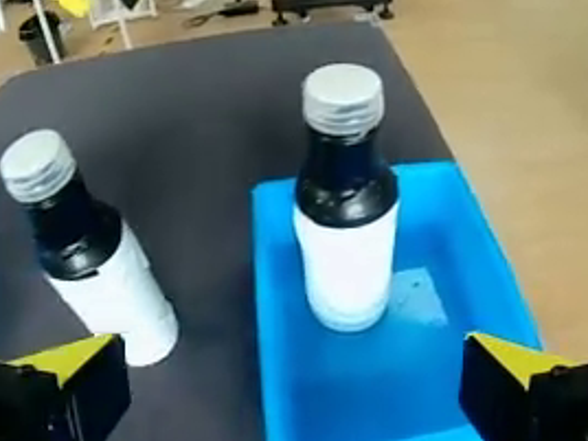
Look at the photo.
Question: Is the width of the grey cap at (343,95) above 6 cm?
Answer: no

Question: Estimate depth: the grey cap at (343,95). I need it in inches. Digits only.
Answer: 9

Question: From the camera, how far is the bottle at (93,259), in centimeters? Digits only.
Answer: 25

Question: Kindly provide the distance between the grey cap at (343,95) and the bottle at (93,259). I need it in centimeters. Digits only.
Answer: 17

